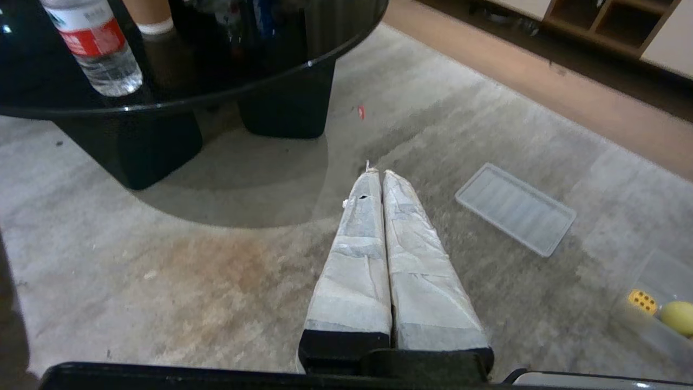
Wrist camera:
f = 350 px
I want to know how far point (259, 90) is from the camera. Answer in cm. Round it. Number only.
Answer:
52
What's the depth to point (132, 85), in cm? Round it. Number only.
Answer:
49
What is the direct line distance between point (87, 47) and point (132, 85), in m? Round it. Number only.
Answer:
0.07
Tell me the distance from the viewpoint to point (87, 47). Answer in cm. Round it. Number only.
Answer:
43
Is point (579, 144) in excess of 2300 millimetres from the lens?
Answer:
no
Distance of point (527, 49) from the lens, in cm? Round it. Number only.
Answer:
147
